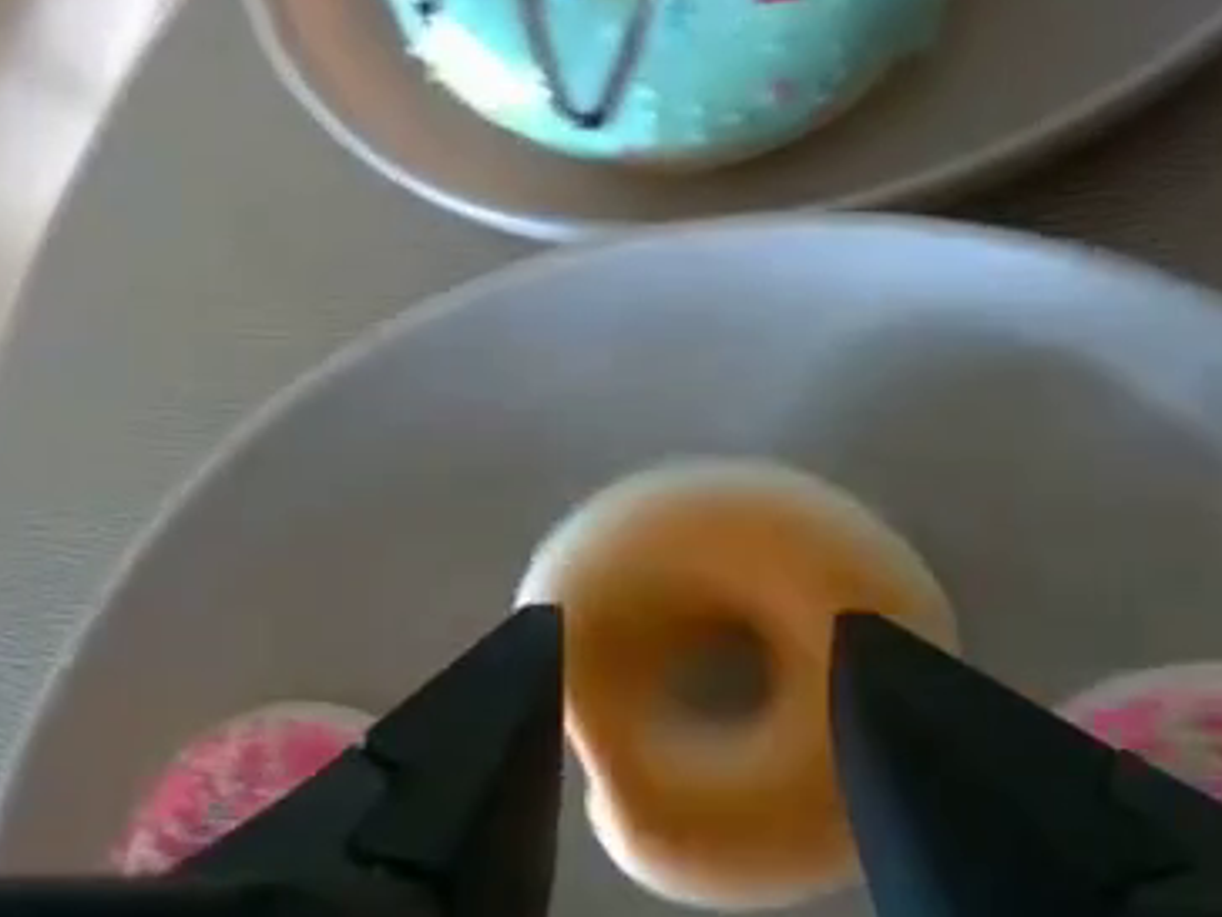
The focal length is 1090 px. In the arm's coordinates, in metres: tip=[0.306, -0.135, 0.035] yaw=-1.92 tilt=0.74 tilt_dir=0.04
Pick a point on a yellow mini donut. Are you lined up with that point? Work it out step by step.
Yellow mini donut: pixel (710, 549)
Going straight down, the gripper lands at: (729, 673)
Offset right in the picture ≈ 0.000 m
Offset up in the picture ≈ 0.012 m
Picture right, in the arm's axes = (cos(yaw), sin(yaw)) = (cos(-1.92), sin(-1.92)) = (-0.342, -0.940)
Picture up, in the arm's axes = (-sin(yaw), cos(yaw)) = (0.940, -0.342)
Move = offset right * picture right + offset up * picture up = 0.000 * (-0.342, -0.940) + 0.012 * (0.940, -0.342) = (0.011, -0.004) m
New position = tip + move = (0.306, -0.135) + (0.011, -0.004) = (0.317, -0.139) m
Length of the move = sqrt(0.011^2 + (-0.004)^2) = 0.012 m
Lined up (within 0.02 m)? 0.012 < 0.02, so yes
